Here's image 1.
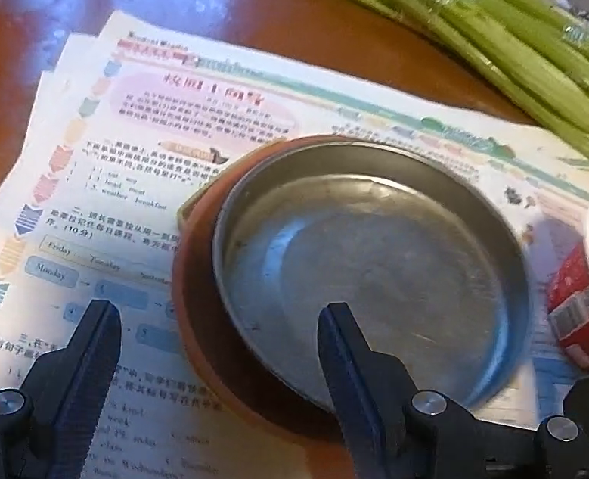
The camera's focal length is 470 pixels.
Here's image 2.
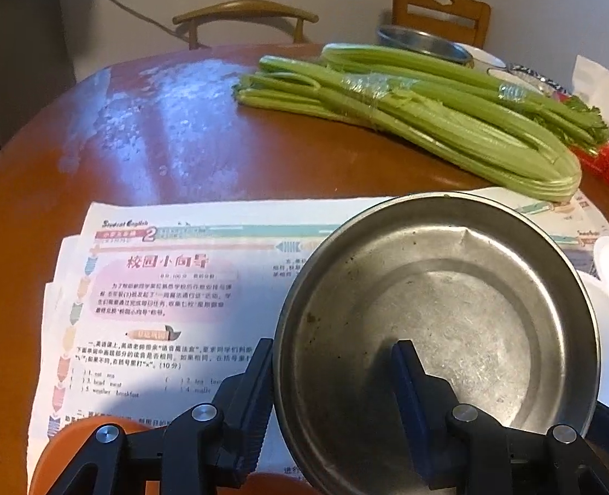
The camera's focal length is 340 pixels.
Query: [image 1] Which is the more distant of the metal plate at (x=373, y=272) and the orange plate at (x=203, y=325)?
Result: The metal plate
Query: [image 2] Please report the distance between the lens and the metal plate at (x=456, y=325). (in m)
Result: 0.128 meters
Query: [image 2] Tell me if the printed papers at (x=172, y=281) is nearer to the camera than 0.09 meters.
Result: Nope
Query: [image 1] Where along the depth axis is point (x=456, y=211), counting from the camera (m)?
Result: 0.212 meters
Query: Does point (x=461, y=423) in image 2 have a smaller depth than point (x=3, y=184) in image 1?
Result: Yep
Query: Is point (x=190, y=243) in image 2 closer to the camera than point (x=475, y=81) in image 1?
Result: Yep
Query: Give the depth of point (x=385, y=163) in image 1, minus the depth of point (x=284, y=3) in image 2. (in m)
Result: -0.775 meters
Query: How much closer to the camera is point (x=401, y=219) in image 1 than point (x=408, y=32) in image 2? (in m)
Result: 0.276 meters
